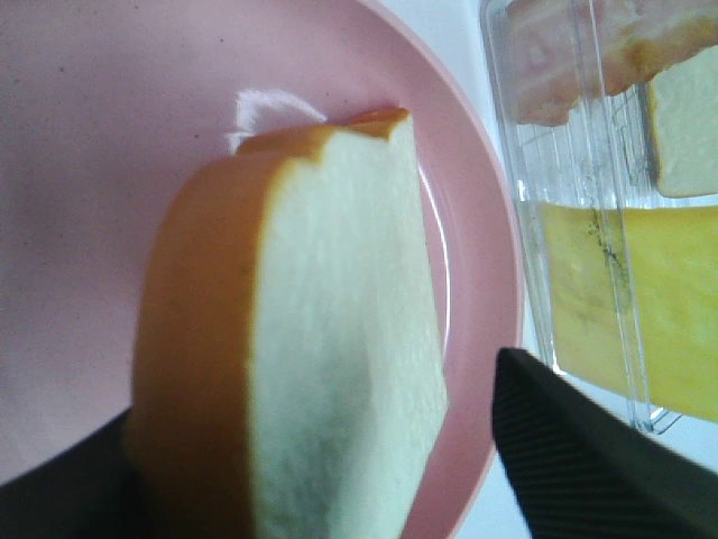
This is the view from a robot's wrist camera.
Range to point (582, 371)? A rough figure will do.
240 mm
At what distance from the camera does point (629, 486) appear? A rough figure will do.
69 mm
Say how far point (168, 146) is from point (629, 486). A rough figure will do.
135 mm
